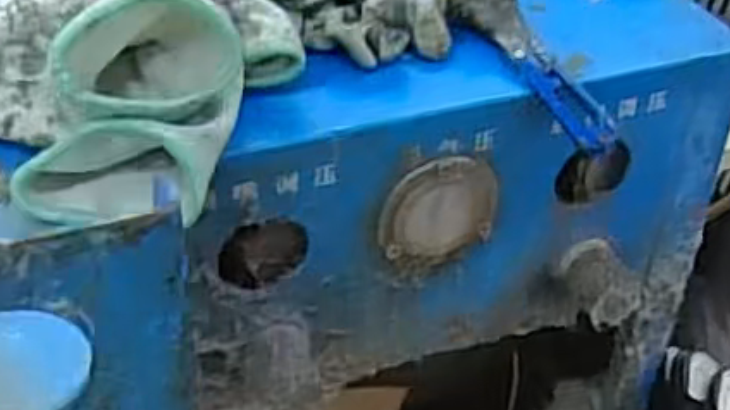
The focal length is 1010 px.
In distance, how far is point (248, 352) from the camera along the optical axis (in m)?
0.448

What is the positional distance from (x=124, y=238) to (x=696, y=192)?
16.44 inches

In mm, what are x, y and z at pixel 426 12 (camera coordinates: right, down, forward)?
(28, -87, 460)

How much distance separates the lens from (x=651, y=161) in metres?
0.491

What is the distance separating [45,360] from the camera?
6.38 inches

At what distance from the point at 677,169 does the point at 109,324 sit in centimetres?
39.4

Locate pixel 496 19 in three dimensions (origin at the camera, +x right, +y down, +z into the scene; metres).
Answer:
(0.059, -0.083, 0.452)

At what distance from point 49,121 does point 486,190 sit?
0.623 ft

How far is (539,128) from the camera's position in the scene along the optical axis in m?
0.446

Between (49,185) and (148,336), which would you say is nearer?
(148,336)

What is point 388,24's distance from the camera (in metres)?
0.434

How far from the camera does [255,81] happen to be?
41.1 centimetres

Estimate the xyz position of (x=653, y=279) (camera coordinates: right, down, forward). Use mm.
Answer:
(157, 41, 548)

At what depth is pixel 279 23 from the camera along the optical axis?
418 millimetres

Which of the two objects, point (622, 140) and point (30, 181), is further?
point (622, 140)

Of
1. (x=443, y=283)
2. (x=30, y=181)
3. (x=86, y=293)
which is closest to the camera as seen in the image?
(x=86, y=293)

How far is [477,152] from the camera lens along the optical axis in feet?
1.452

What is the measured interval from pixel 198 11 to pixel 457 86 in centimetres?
12.9

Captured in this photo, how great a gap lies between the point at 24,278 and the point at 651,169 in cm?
39.5

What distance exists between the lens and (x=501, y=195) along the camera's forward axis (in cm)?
46.0

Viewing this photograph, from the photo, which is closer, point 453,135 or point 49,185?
point 49,185

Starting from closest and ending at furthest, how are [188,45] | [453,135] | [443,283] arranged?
[188,45] < [453,135] < [443,283]

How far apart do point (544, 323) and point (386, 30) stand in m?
0.186
